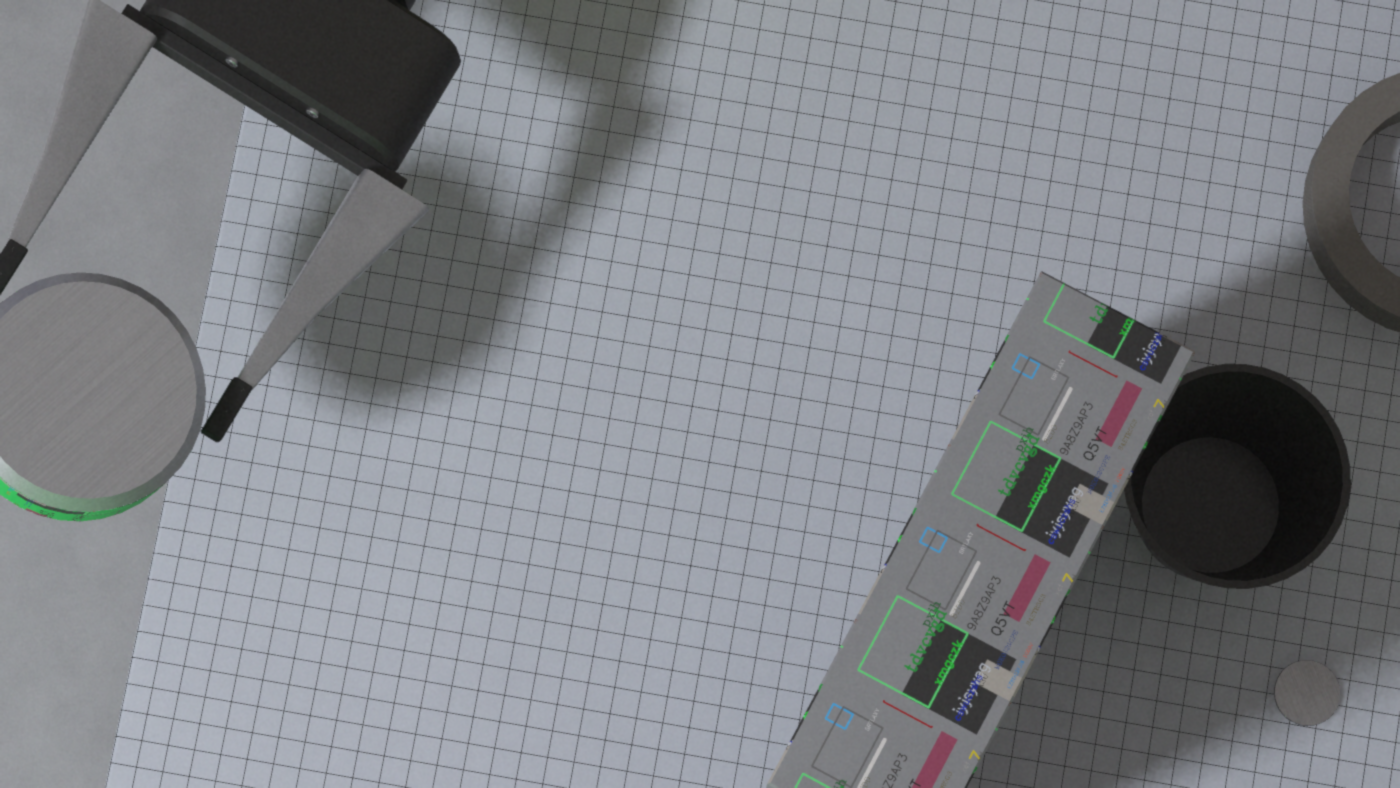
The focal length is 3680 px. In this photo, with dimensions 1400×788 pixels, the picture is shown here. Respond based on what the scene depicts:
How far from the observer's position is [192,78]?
231.7cm

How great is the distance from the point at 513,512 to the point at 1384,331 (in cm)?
35.1

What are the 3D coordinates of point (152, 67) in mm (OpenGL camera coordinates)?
(-345, 206, -2318)

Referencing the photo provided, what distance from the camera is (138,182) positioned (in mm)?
2305

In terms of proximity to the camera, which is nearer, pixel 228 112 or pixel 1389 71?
pixel 1389 71

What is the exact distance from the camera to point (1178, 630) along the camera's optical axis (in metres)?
1.432

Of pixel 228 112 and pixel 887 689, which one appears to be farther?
pixel 228 112

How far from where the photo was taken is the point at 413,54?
134.0 cm

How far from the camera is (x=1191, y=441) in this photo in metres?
1.441

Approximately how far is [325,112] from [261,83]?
0.086 feet

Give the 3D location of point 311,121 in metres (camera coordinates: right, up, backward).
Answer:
(-0.141, 0.099, -1.339)

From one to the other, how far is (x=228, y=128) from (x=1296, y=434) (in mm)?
1068

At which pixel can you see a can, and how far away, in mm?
[93, 396], 1287 mm

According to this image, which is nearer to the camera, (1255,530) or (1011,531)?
(1011,531)

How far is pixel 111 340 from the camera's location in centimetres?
129.2

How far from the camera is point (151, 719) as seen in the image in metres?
1.426

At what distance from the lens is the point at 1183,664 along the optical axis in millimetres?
1430

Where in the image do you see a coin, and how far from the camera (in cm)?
(1307, 693), 142.5 cm

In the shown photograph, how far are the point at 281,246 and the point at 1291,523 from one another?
410 mm
